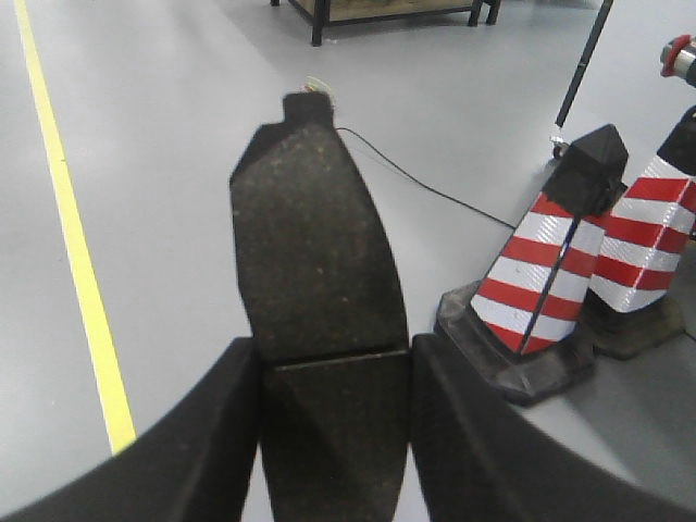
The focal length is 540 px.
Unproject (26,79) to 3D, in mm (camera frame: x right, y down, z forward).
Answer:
(-1365, -697, 2391)

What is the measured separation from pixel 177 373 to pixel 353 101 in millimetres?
1596

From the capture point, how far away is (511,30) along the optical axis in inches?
134.28

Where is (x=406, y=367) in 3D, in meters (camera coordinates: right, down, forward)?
(0.016, 0.029, 0.121)

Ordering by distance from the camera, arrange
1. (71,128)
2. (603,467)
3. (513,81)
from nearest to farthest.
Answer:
1. (603,467)
2. (71,128)
3. (513,81)

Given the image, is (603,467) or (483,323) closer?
(603,467)

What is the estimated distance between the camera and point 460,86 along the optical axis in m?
2.737

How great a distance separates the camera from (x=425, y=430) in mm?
108

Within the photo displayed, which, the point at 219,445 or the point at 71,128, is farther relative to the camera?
the point at 71,128

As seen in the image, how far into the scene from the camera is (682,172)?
1.280 m

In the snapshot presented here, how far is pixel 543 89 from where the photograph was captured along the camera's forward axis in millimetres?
2791

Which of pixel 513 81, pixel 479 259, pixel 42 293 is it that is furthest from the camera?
pixel 513 81

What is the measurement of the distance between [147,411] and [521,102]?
7.286ft

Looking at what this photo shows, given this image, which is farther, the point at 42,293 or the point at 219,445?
the point at 42,293

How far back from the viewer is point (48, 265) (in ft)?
5.146

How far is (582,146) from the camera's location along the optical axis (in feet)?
3.560

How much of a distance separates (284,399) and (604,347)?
1.573 m

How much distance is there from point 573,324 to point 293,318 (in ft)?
4.634

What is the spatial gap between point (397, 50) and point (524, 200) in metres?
1.396

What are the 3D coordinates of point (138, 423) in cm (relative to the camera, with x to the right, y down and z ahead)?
(-44.7, 42.4, 122.7)

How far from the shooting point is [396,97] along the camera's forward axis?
257.6cm

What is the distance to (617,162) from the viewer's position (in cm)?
107.0

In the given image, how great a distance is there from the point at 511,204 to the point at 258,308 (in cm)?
200.0
